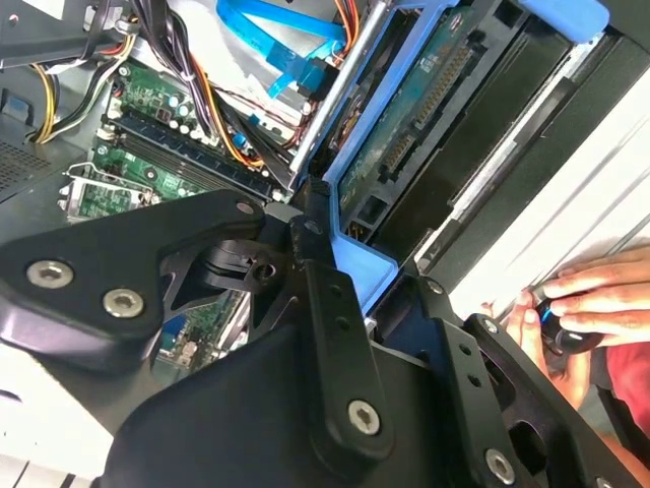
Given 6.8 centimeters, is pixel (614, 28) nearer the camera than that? no
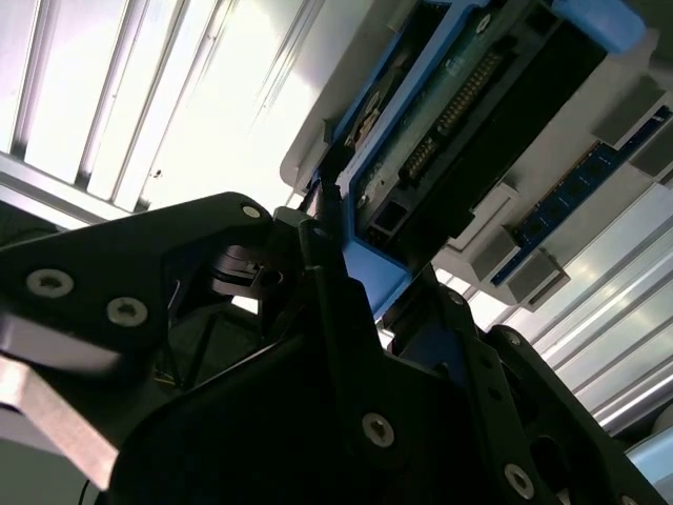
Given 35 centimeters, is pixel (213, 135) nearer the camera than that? yes
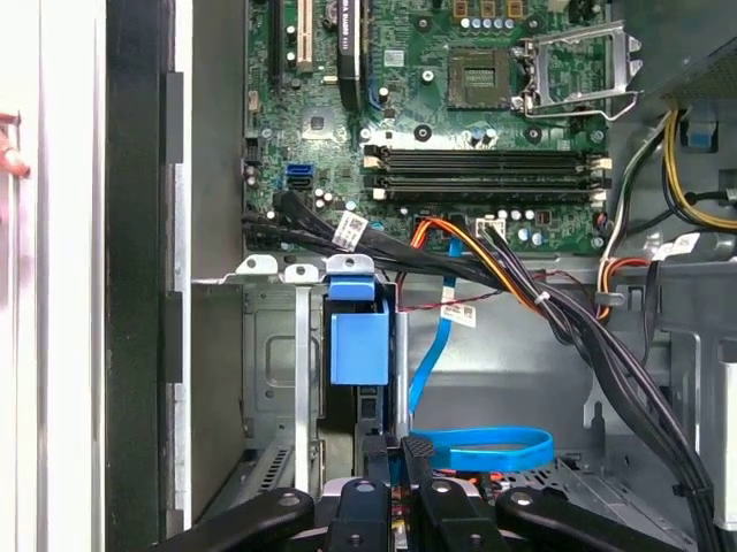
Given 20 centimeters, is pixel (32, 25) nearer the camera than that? no
